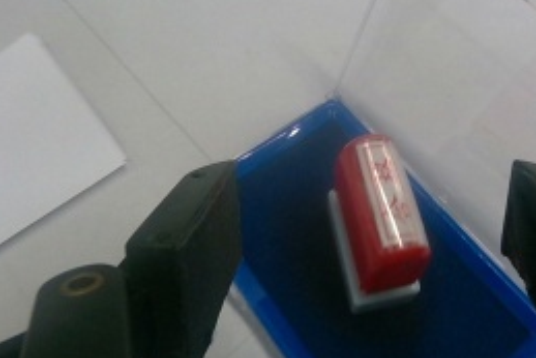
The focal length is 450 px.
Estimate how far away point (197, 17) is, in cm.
25.1
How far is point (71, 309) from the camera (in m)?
0.061
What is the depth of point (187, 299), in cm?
7.2
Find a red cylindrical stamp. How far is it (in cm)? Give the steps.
Pixel: (373, 191)
Opposite edges: (362, 138), (399, 286)
Apparent size = sqrt((399 - 362)^2 + (286 - 138)^2) = 153 px
True size: about 4.7 cm
Depth = focal length * true size / apparent size = 450 * 4.7 / 153 = 13.8 cm
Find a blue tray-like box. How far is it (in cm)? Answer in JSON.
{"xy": [431, 356], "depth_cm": 15.5}
